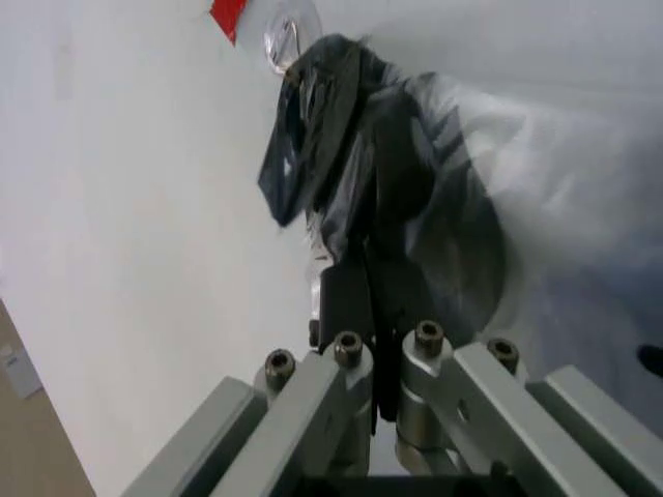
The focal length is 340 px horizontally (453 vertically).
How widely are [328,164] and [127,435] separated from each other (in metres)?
0.479

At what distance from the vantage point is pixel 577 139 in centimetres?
11.3

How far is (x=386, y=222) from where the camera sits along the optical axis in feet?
0.390

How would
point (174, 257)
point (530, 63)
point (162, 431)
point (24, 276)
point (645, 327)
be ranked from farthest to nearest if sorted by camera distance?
point (24, 276) > point (162, 431) > point (174, 257) > point (530, 63) > point (645, 327)

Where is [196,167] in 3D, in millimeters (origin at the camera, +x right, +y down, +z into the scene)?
(-101, -47, 255)

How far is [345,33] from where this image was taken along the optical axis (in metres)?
0.168

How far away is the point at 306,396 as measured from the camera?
0.233ft

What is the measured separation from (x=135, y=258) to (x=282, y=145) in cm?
26.0

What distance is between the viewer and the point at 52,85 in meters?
0.354

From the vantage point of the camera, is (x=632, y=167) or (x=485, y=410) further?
(x=632, y=167)

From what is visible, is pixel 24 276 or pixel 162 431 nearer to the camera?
pixel 162 431

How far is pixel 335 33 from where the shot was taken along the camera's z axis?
0.161m

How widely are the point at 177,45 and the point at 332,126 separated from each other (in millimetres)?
169

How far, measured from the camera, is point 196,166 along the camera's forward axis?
0.255 metres

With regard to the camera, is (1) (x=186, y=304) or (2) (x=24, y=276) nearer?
(1) (x=186, y=304)

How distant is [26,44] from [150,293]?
0.257 meters

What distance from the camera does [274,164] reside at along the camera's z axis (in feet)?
0.499

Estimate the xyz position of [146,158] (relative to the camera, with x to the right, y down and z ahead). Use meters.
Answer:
(-0.158, -0.059, 0.289)

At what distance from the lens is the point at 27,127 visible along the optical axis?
1.338 feet

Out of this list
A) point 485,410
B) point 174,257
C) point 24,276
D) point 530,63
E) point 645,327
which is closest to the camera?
point 485,410

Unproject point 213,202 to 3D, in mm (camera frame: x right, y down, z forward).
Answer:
(-87, -27, 253)

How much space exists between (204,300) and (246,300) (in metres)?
0.053

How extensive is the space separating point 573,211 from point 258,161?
0.171 meters
